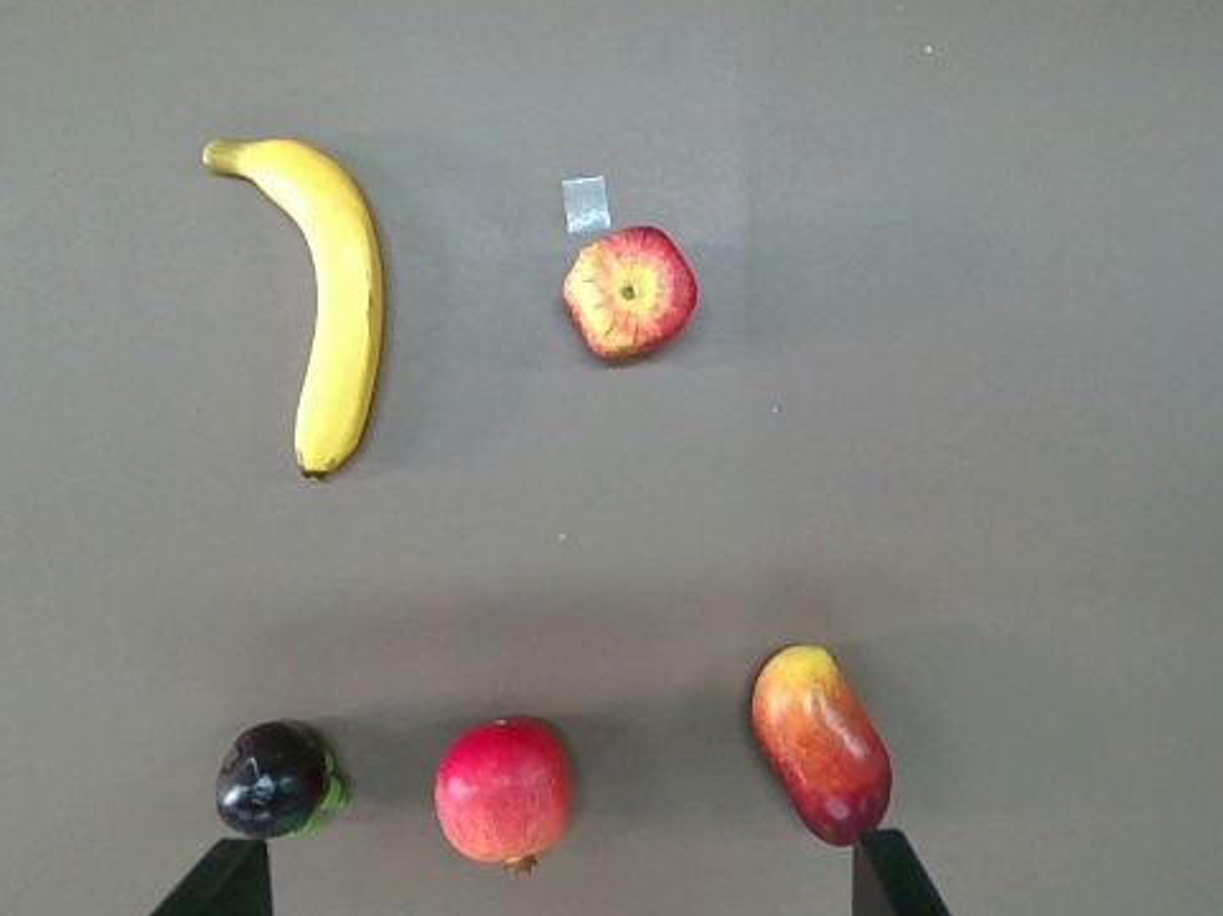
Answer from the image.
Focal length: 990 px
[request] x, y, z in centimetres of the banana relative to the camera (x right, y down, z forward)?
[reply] (-17.2, -15.9, 52.6)
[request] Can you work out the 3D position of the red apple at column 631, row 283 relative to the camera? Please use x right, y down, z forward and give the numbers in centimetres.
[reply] (0.0, -10.7, 52.7)
